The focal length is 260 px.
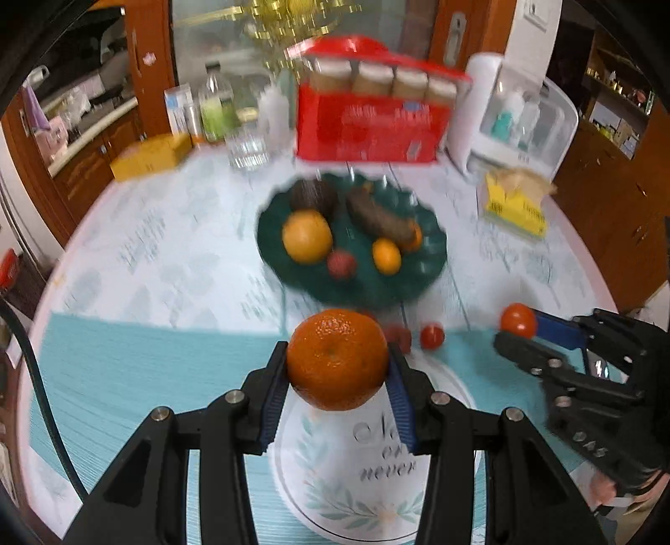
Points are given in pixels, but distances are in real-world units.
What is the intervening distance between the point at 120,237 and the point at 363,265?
0.381 metres

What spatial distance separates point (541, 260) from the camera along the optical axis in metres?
0.349

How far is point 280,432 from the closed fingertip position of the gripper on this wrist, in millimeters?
123

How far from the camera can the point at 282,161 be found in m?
0.431

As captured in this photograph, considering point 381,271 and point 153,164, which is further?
point 153,164

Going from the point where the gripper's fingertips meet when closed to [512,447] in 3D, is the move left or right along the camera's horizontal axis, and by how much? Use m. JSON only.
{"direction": "right", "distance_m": 0.050}

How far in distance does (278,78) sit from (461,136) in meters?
0.433

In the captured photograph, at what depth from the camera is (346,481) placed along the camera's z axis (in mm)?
173

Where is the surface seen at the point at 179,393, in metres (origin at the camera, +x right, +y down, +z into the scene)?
(-0.149, 0.106, 0.201)

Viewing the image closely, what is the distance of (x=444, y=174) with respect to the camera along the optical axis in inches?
18.04

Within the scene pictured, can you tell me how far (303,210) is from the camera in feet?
0.957

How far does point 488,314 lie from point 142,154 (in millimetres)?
678

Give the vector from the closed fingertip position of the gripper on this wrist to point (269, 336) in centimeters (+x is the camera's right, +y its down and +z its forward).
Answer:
(-6.3, 1.7, 11.5)

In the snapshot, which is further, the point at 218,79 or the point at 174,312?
the point at 218,79

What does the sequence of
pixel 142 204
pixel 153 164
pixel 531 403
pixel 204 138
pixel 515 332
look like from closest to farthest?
1. pixel 515 332
2. pixel 531 403
3. pixel 142 204
4. pixel 153 164
5. pixel 204 138

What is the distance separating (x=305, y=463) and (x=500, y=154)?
0.567 meters

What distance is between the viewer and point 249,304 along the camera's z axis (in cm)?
26.4

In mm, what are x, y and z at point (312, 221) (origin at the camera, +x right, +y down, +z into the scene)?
(-23, -66, 266)

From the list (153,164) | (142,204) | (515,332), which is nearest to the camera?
(515,332)

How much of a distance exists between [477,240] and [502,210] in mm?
81

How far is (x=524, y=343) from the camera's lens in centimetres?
11.9

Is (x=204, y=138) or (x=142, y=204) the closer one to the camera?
(x=142, y=204)

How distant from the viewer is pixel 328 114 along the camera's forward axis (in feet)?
1.107

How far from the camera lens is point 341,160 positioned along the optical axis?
42.8 cm

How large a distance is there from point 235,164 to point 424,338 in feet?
1.324

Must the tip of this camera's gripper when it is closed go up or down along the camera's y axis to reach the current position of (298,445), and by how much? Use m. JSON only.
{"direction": "down", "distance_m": 0.104}

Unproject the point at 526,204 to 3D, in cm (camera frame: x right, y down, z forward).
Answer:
(33.4, -13.9, 33.9)
